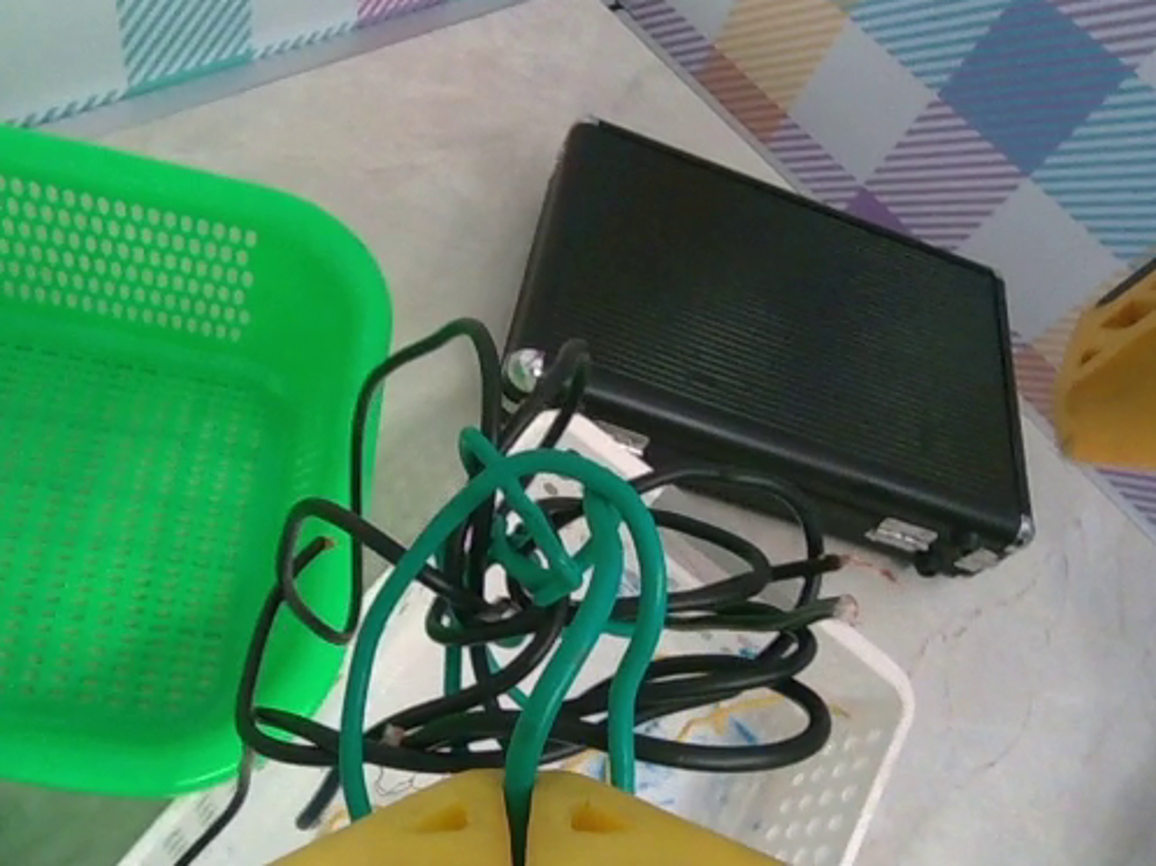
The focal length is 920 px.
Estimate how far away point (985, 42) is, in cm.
60.6
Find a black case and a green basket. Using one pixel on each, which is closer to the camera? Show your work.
Black case: at (774, 335), depth ≈ 50.0 cm
Green basket: at (77, 361), depth ≈ 45.1 cm
Depths: 45.1 < 50.0
Answer: green basket
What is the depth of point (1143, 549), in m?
0.59
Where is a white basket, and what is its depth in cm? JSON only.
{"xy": [806, 813], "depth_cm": 39.9}
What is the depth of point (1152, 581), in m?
0.58
